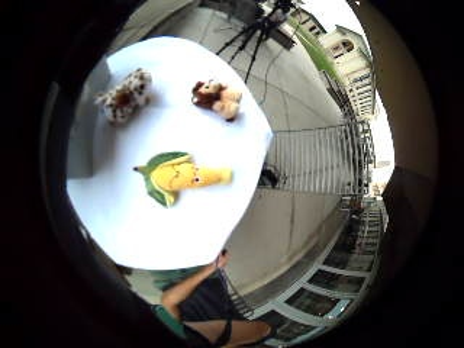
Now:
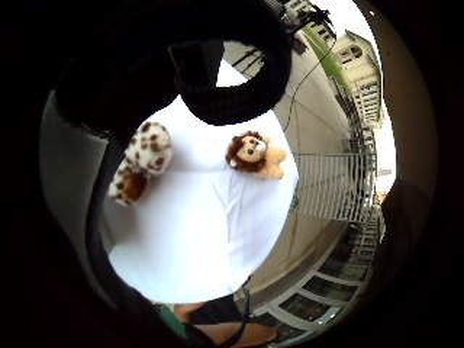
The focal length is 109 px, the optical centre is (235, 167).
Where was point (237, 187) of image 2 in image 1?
[206, 126]
